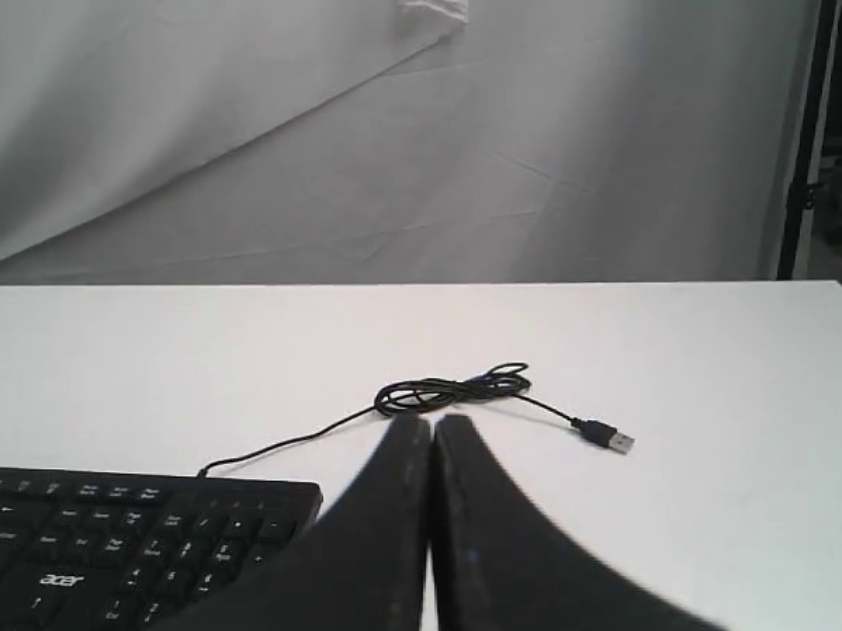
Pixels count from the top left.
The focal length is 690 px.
how far left right up down to get on the keyboard near (x=87, y=558)
Answer in meters. Digits only. Use signs: + is right and up. Answer: [-0.168, -0.170]
Compute the distance along the gripper's forward axis from the finger tips to the keyboard near (x=87, y=558). Answer in meters. Digits only. Answer: 0.188
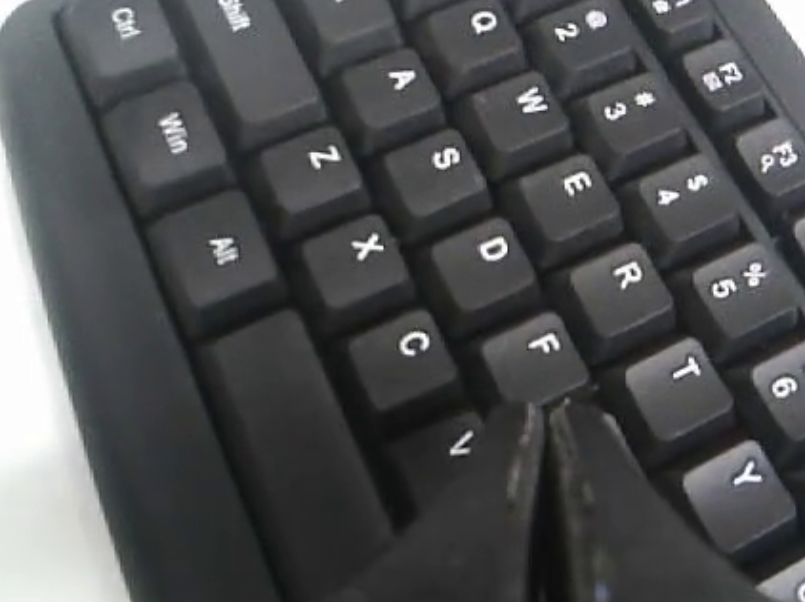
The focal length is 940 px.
how far left right up down to get on the keyboard near (x=451, y=141)
Answer in meters. Digits only. Count right and up as positive. Answer: [-0.015, +0.034]
Compute the distance along the gripper's forward axis from the finger tips to the keyboard near (x=451, y=141). Answer in meters. Digits only. Answer: 0.062
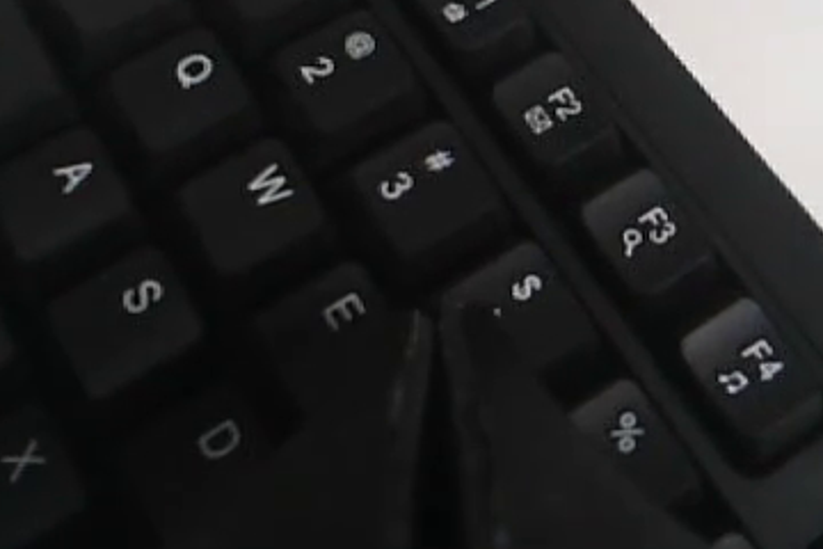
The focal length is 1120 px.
how far left right up down to get on the keyboard near (x=51, y=186)
Answer in meters. Digits only. Count right and up as positive. Answer: [-0.046, +0.020]
Compute the distance along the gripper's forward axis from the finger tips to the keyboard near (x=51, y=186). Answer in meters. Digits only. Answer: 0.026
